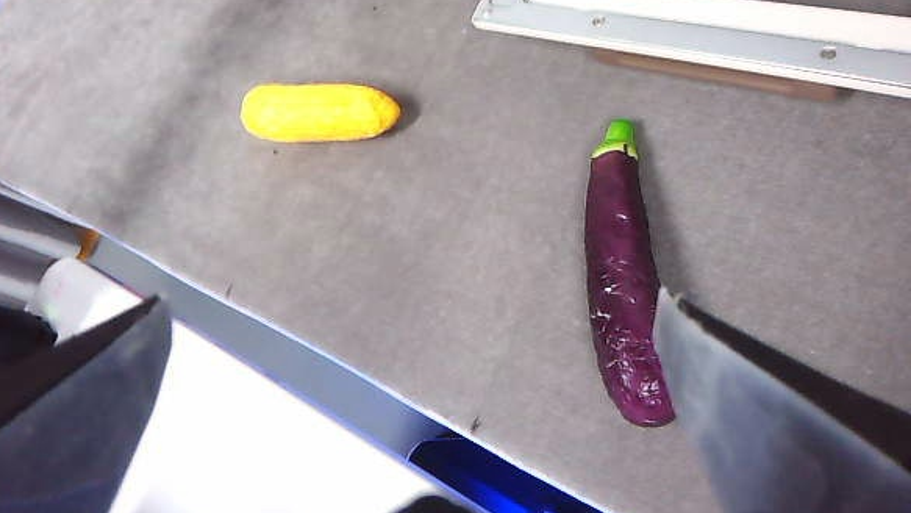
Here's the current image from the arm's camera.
Horizontal direction the corn cob must be moved in the image to align with the gripper: right.
In the frame, the corn cob relative to the eggplant is on the left.
Sliding the corn cob over to the eggplant would move it in the image in this vertical direction: down.
